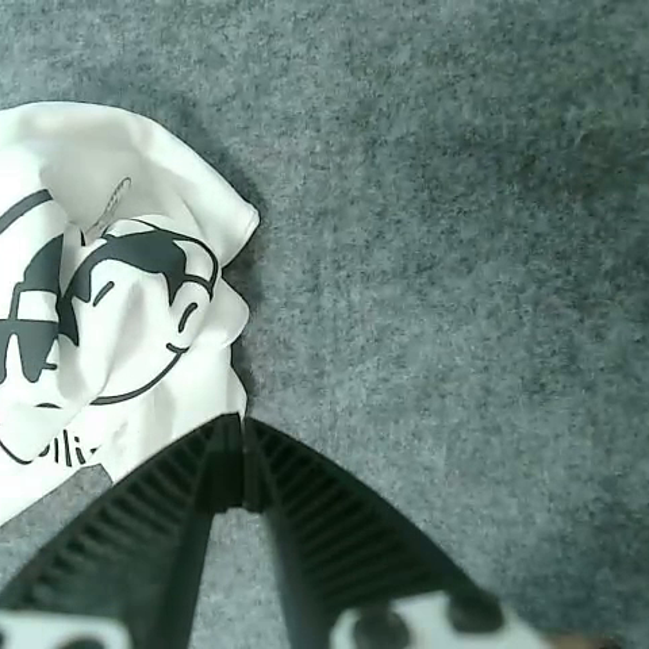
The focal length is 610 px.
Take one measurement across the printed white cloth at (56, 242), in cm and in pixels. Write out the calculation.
Real span ≈ 15.9 cm
Opposite edges: (39, 498), (66, 103)
Apparent span = √((66 − 39)² + (498 − 103)²) = 396 px
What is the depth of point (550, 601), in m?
0.248
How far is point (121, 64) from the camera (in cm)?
25.2
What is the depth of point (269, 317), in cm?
25.5
